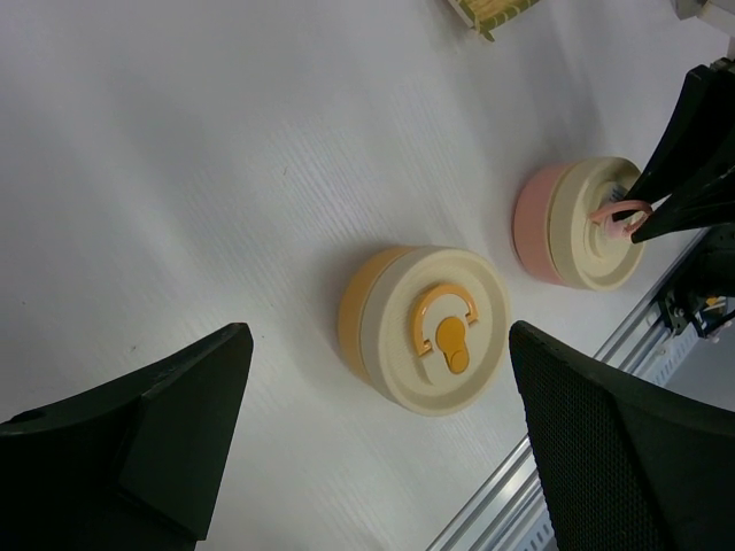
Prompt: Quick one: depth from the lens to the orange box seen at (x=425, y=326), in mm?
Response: Roughly 291 mm

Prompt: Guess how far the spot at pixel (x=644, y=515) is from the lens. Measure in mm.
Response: Roughly 73 mm

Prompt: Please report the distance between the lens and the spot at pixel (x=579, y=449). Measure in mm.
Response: Roughly 96 mm

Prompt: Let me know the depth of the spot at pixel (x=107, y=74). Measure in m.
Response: Roughly 0.243 m

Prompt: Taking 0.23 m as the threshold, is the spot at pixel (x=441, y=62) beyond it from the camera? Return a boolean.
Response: True

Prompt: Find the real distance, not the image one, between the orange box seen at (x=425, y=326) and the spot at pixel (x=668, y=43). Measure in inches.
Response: Roughly 18.9 in

